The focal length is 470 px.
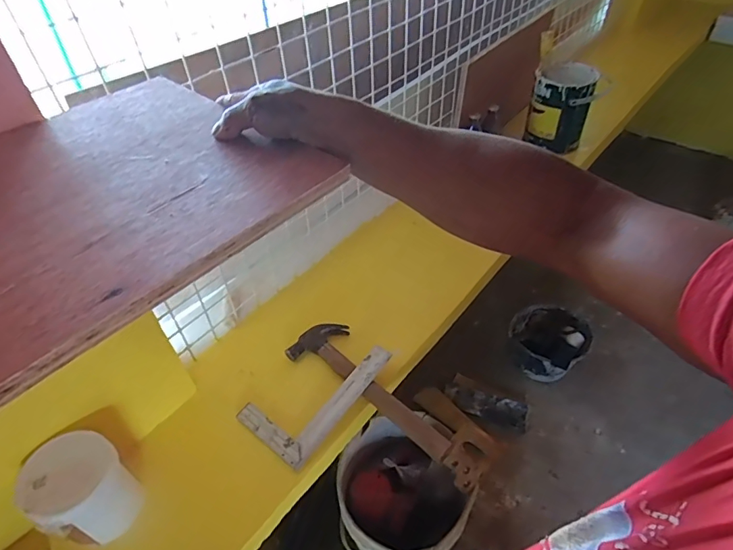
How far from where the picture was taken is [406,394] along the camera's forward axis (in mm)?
1658

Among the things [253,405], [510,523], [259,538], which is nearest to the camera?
[259,538]

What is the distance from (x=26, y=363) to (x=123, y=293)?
6.2 cm

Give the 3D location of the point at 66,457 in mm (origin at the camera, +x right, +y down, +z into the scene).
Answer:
(-410, 250, 635)

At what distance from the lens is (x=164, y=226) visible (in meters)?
0.342

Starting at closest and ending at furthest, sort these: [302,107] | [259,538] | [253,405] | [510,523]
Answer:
[302,107], [259,538], [253,405], [510,523]

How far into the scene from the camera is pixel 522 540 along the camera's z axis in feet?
4.296

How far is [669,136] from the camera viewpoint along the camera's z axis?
2.292m

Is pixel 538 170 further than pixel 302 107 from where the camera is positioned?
No

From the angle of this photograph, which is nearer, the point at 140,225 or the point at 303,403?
the point at 140,225

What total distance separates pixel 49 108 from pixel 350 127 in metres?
0.374

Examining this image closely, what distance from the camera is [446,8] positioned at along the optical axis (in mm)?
1018

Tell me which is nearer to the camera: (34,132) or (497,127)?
(34,132)

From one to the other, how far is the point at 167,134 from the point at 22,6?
0.682ft

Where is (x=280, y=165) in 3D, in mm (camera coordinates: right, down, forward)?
(-74, -93, 397)

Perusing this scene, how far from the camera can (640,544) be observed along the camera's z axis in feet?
0.830

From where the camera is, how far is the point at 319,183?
37.9 cm

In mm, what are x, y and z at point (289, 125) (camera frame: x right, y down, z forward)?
(-68, -131, 408)

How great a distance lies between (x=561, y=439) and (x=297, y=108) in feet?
4.612

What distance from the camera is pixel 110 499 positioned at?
0.650 metres

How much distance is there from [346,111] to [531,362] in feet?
4.493

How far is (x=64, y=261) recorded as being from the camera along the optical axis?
317 mm

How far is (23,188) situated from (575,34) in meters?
1.952
